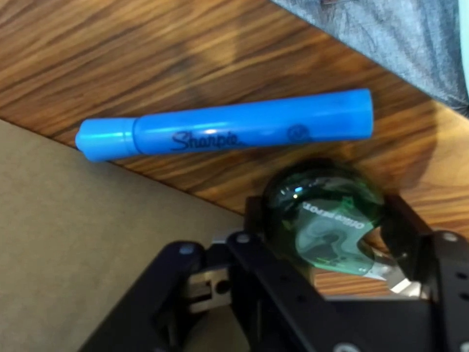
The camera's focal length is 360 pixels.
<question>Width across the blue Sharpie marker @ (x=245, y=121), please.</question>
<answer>~1.7 cm</answer>
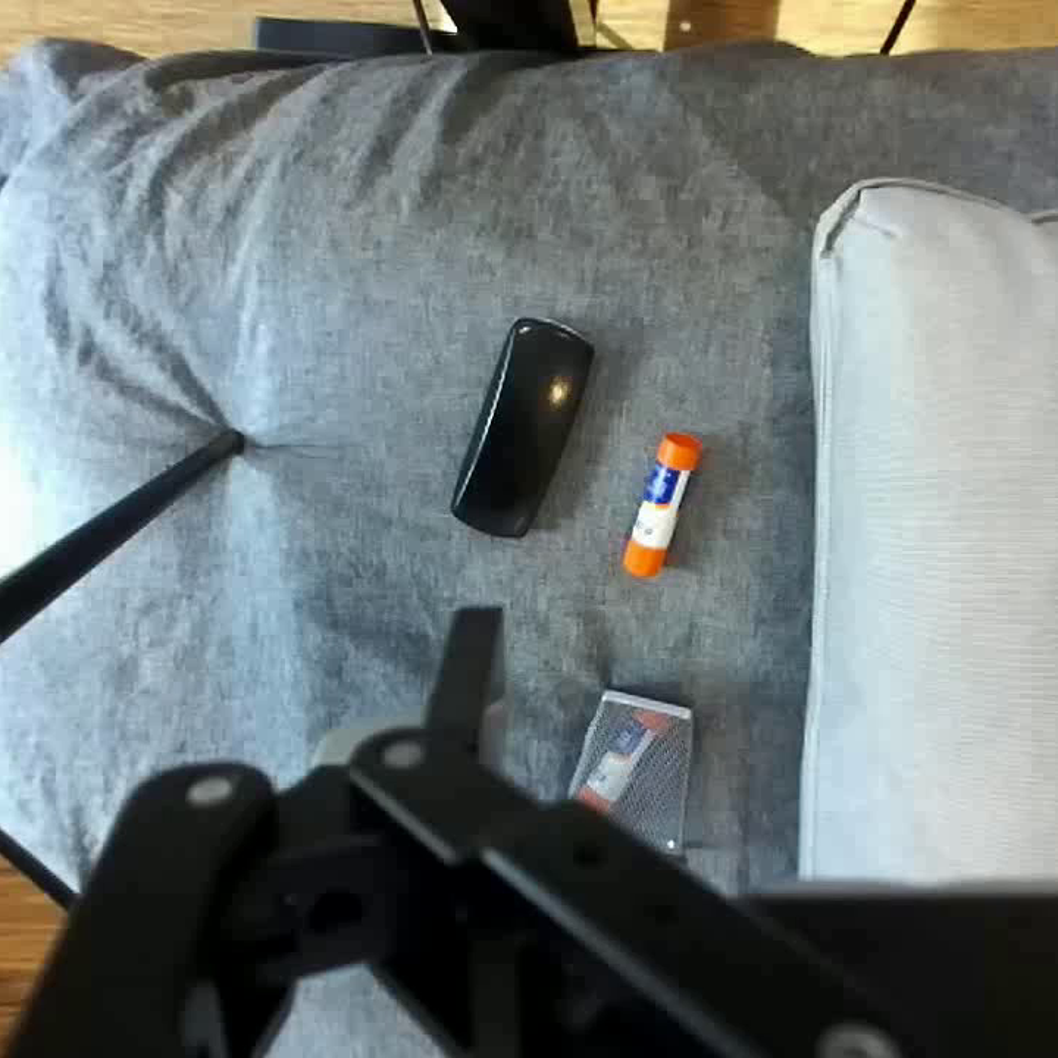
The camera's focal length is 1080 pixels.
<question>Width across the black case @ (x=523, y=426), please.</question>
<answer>~6.5 cm</answer>
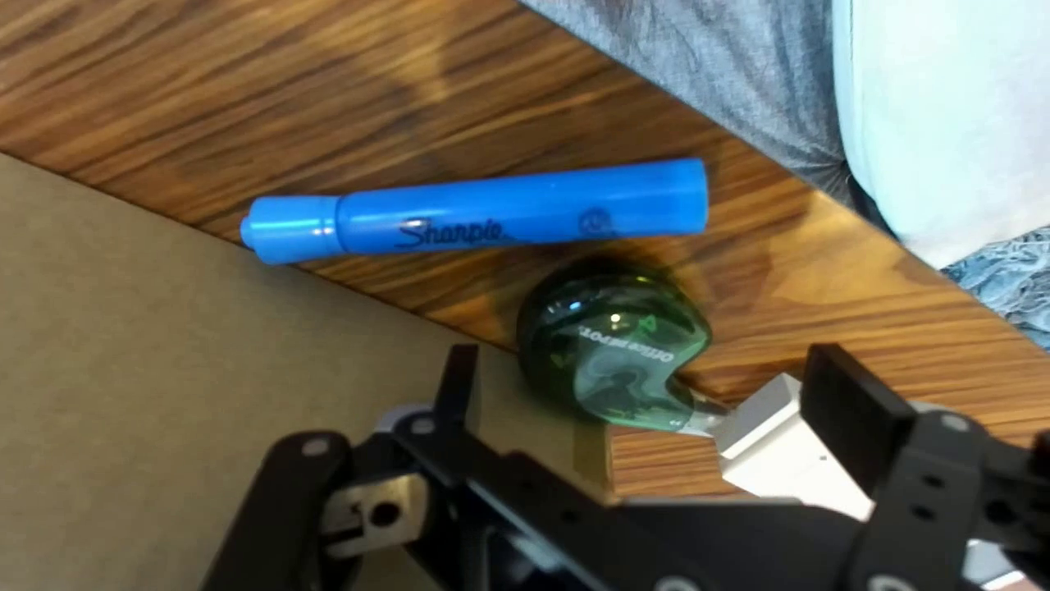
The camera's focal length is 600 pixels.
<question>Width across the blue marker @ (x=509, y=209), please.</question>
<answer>~1.7 cm</answer>
